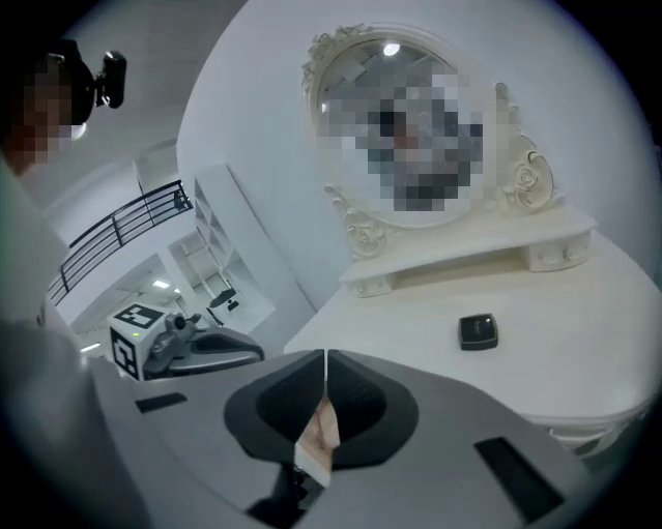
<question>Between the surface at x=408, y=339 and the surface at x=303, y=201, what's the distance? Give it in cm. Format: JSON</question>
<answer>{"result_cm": 71.0}</answer>
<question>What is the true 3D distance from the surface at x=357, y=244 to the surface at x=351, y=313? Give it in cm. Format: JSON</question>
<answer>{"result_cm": 26.0}</answer>
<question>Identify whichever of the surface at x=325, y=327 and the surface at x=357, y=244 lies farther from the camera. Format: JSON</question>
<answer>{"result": "surface at x=357, y=244"}</answer>
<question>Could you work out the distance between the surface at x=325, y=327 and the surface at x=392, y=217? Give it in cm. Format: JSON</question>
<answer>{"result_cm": 42.1}</answer>
